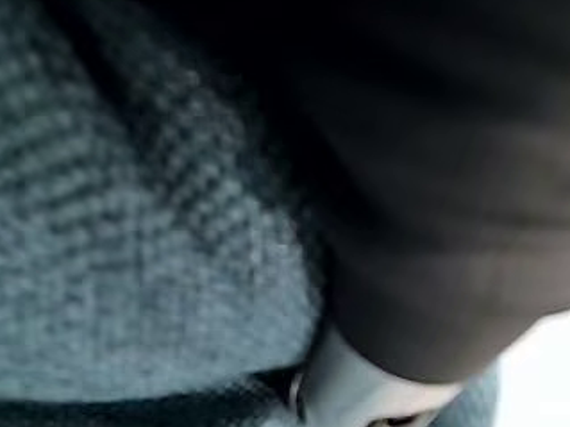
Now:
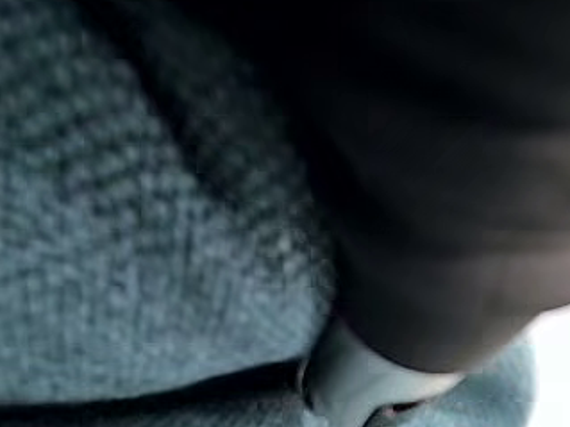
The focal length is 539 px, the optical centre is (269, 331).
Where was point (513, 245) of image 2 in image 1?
on the gripper
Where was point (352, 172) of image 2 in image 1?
on the gripper
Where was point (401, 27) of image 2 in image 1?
on the gripper
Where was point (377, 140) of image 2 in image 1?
on the gripper
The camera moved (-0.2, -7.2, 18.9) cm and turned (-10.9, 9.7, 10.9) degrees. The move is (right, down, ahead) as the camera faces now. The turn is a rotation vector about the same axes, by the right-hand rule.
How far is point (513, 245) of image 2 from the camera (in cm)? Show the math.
Match in image 1: it moves with the camera, so can't triangulate
Depth ≈ 6.5 cm
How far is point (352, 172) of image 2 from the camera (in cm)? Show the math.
Match in image 1: it moves with the camera, so can't triangulate
Depth ≈ 6.6 cm
